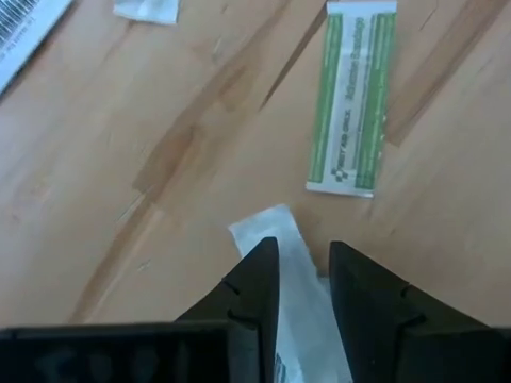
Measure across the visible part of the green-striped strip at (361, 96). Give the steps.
True span ≈ 2.1 cm
Edge pixels: (320, 91), (385, 99)
Span in the image = sqrt((385 - 320)^2 + (99 - 91)^2) = 65 px
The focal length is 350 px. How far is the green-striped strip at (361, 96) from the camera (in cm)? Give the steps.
Depth = focal length * true span / span in the image = 350 * 2.1 / 65 = 11.3 cm
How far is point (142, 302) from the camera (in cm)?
12.2
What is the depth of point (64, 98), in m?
0.124
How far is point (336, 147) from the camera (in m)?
0.112
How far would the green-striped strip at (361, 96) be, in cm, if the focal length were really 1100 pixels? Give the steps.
Depth = focal length * true span / span in the image = 1100 * 2.1 / 65 = 35.5 cm
